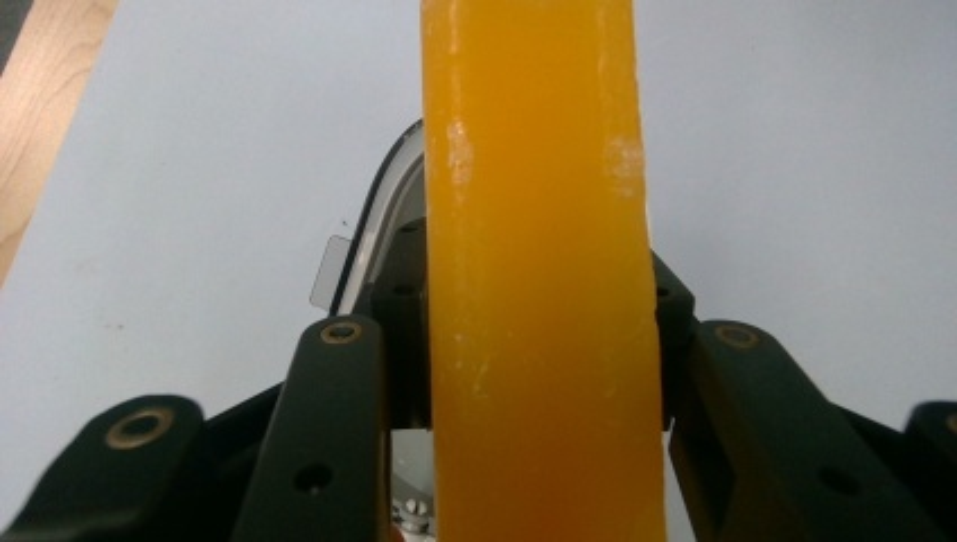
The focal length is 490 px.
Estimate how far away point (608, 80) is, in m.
0.078
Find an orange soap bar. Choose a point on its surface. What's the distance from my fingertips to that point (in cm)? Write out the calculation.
Where the fingertips would meet: pixel (500, 250), depth ≈ 10.8 cm
Orange soap bar: pixel (547, 382), depth ≈ 7.3 cm
Forward = object depth − fingertip depth = 7.3 − 10.8 = -3.5 cm
Right of the fingertips ≈ 0.5 cm
Down from the fingertips ≈ 2.1 cm
Straight-line distance = √(forward² + right² + down²) = √((-3.5)² + 0.5² + 2.1²) = 4.1 cm
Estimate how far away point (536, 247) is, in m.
0.075
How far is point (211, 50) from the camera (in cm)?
21.7
